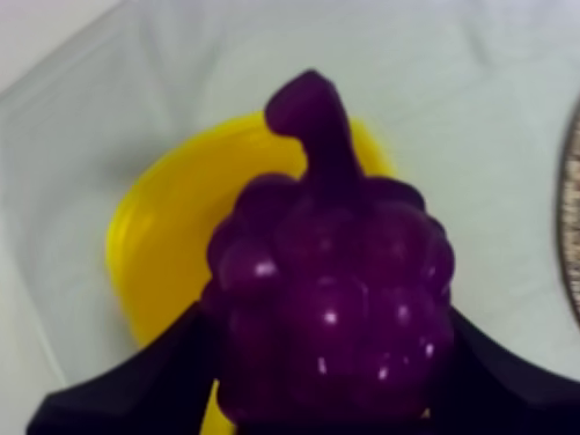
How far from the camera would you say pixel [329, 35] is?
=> Relative to the camera, pixel [329, 35] sits at a depth of 35.0 cm.
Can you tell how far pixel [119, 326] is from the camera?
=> The z-distance from the camera to pixel [119, 326] is 41.5 cm.
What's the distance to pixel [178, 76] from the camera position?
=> In camera coordinates, pixel [178, 76] has a depth of 38.4 cm.
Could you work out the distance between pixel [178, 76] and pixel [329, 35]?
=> Straight-line distance, pixel [178, 76] to pixel [329, 35]: 13.9 cm.
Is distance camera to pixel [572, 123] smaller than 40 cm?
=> Yes
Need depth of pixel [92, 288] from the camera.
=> The camera sees pixel [92, 288] at a depth of 42.0 cm.
